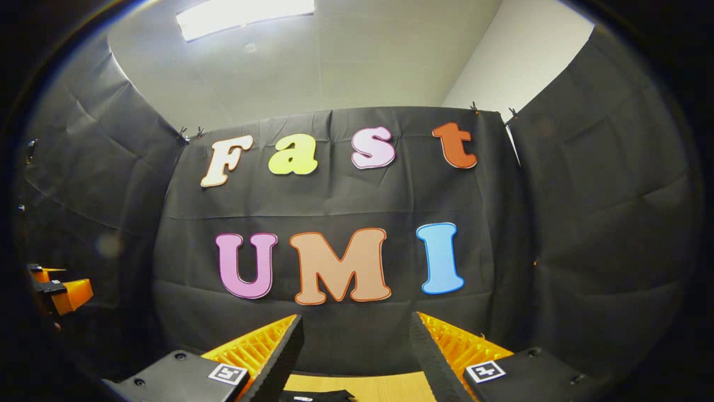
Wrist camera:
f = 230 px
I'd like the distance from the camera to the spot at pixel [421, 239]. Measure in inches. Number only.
23.9
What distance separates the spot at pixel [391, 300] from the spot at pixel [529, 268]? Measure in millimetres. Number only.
447
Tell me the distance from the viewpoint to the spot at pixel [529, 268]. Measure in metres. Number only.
0.537
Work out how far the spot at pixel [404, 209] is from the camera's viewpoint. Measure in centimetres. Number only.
64.4
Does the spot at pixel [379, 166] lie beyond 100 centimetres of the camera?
No.
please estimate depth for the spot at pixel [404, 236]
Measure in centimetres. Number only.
61.2
